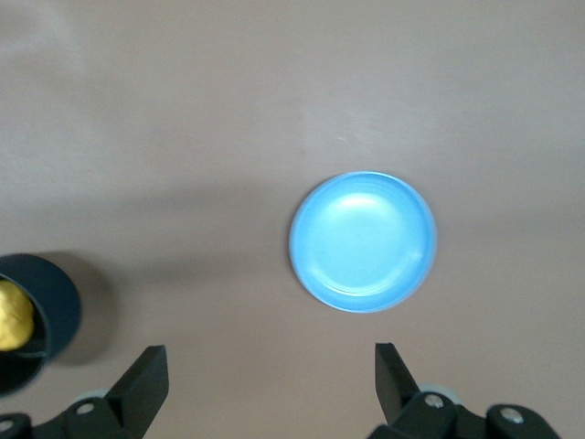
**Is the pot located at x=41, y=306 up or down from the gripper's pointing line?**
down

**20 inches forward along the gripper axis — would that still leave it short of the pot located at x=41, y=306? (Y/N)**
N

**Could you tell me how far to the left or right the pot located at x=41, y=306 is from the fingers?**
11.3 inches left

